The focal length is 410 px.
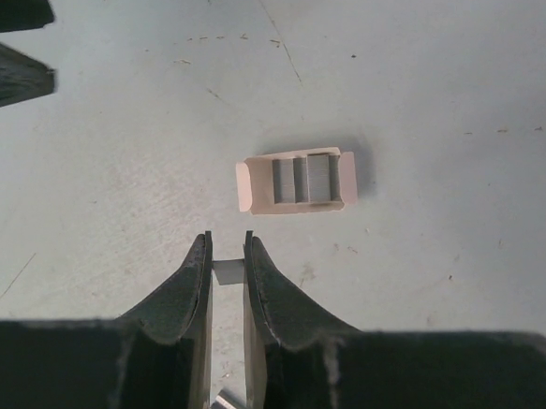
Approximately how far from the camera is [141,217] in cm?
26.9

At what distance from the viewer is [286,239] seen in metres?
0.245

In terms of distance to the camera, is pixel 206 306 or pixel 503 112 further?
pixel 503 112

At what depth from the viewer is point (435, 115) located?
218 mm

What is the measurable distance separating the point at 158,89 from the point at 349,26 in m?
0.123

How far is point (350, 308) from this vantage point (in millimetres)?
240

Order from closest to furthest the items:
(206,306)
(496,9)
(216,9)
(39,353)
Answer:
1. (39,353)
2. (206,306)
3. (496,9)
4. (216,9)

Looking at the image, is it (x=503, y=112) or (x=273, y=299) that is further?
(x=503, y=112)

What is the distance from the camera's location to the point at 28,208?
11.59 inches

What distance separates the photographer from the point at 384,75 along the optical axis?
22.2cm

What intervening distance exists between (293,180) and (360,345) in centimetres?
20.5

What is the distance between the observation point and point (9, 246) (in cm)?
30.4

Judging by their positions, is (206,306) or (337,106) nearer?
(206,306)

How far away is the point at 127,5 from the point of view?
25.5 cm

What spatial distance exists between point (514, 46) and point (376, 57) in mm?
64

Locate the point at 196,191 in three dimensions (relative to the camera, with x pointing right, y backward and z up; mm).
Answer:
(-50, -257, 8)

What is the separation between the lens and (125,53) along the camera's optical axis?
0.259 meters

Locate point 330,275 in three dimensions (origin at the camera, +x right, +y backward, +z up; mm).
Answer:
(33, -241, -42)

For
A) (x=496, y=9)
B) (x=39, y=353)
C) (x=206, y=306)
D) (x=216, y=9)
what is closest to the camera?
(x=39, y=353)

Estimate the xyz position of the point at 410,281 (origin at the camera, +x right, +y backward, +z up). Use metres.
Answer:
(0.075, -0.231, -0.042)

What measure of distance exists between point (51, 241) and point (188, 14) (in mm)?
194

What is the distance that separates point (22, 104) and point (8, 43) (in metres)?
0.048

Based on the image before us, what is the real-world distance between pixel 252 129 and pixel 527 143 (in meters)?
0.142
